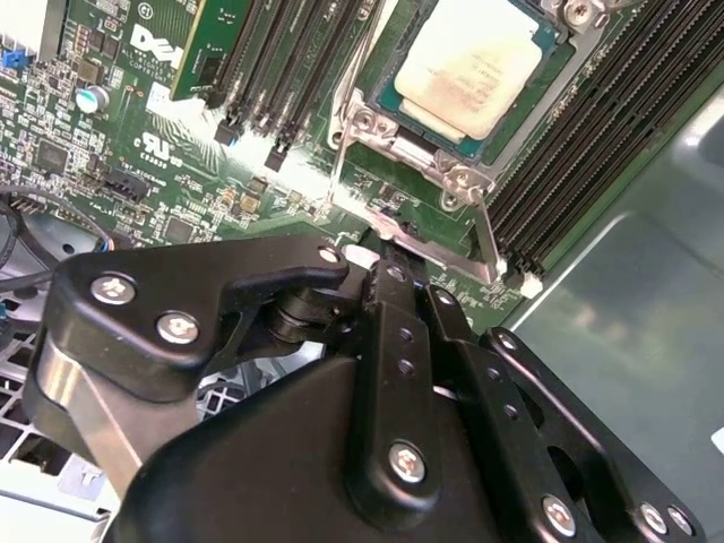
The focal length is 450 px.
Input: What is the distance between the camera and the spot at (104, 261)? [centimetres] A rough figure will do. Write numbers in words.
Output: Seven centimetres
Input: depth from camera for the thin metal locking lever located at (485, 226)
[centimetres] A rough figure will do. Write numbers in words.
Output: Nineteen centimetres
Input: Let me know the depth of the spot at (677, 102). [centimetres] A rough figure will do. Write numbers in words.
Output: Seventeen centimetres
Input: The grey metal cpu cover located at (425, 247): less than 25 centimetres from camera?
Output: Yep
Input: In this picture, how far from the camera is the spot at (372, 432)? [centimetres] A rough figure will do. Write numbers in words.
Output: Six centimetres
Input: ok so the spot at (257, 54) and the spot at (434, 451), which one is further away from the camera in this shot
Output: The spot at (257, 54)
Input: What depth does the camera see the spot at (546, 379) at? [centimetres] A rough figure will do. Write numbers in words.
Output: Eleven centimetres
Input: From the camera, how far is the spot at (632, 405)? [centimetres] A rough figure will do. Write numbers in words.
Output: Fifteen centimetres
